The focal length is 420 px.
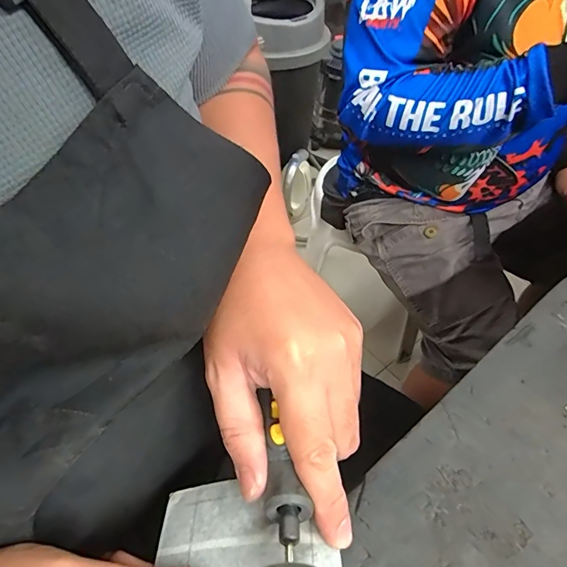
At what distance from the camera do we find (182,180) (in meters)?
0.215

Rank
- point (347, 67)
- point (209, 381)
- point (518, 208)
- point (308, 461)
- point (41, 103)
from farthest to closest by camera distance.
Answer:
point (518, 208)
point (347, 67)
point (209, 381)
point (308, 461)
point (41, 103)

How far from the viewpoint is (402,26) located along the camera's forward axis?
1.517 ft

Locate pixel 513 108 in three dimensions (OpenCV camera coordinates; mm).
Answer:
(244, -185, 451)

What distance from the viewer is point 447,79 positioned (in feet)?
1.538

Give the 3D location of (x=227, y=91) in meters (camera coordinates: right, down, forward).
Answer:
(-0.047, -0.159, 0.350)

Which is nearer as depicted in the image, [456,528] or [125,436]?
[456,528]

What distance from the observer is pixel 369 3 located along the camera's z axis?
1.548ft

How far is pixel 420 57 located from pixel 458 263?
29.5 cm

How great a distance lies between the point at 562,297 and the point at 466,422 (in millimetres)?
149

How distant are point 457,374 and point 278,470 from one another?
52.0 centimetres

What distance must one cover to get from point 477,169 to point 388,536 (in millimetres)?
539

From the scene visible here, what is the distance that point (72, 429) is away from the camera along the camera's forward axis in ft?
0.655

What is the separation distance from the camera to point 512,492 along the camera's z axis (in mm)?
230

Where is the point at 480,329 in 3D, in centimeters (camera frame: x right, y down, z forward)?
(28.7, 6.9, 61.0)

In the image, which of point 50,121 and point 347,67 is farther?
point 347,67

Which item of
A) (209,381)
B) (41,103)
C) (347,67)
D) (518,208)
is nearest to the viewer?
(41,103)

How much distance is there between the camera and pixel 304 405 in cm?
20.0

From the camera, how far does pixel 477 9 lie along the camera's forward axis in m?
0.466

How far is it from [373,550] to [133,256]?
0.190m

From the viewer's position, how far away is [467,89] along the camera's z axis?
1.496 ft

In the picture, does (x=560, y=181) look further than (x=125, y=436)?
Yes

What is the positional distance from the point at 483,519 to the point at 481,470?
2.6 centimetres
